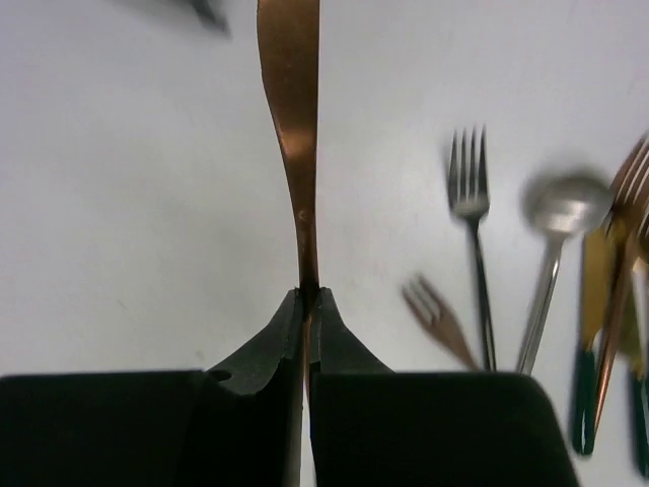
What's the 3D distance the silver fork at (472, 203) to the copper fork at (436, 315)? Tell me briefly.
Just about 81 millimetres.
Need depth of the silver spoon at (558, 208) from the camera. Tell me briefly.
250 millimetres from the camera.
Camera distance of pixel (520, 94)? Answer in a sentence.
I'd say 263 millimetres.
What depth would a depth sensor at the camera report for the copper fork at (436, 315)? Tell me briefly.
Estimated at 284 millimetres.
how far between pixel (520, 94) and the silver spoon at (558, 208)
Tell me briefly.
Just about 79 millimetres.
Checking: how far is the silver fork at (472, 203) from my camera right now? Tell me briefly.
About 269 millimetres from the camera.
What depth does the camera see pixel (95, 150) at? Tell me briefly.
Depth: 284 millimetres.
Report the depth value at pixel (22, 160). Answer in a sentence.
It's roughly 288 millimetres from the lens.
